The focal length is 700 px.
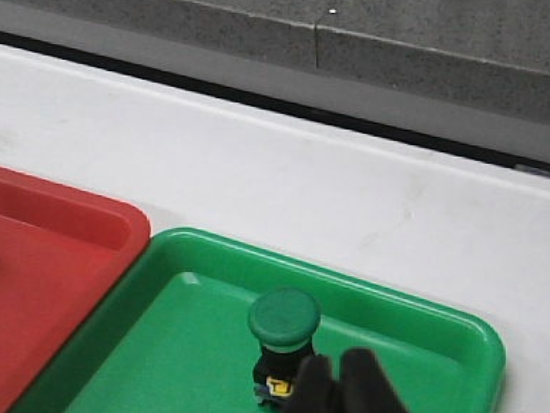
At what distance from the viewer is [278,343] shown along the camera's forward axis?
360 millimetres

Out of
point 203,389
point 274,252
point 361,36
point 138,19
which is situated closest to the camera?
point 203,389

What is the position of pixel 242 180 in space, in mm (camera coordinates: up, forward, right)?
(21, 577, -26)

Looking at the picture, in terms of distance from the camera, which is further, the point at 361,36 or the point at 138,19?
the point at 138,19

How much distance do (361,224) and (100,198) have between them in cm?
19.3

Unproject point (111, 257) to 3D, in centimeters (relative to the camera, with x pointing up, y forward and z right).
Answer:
(-3.6, 51.6, -11.6)

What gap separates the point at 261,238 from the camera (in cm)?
52.5

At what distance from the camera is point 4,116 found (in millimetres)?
663

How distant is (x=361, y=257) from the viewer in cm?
50.5

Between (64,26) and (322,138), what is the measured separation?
28.2cm

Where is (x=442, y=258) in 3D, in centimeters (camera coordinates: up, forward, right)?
(-3.8, 49.9, 12.1)

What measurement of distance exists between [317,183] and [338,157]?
0.121 feet

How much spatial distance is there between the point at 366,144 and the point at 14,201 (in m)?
0.283

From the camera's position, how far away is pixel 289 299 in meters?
0.377

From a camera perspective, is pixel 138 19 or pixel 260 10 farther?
pixel 138 19

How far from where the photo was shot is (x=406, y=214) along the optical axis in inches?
21.06

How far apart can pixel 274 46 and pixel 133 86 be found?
17.1 cm

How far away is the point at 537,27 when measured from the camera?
543 mm

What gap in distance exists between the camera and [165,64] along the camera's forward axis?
68.1cm

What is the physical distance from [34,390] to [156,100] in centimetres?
33.9

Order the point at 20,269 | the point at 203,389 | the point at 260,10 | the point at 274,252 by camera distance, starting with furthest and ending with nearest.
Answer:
the point at 260,10
the point at 20,269
the point at 274,252
the point at 203,389

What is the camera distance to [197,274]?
49.9cm

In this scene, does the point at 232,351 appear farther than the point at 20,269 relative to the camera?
No
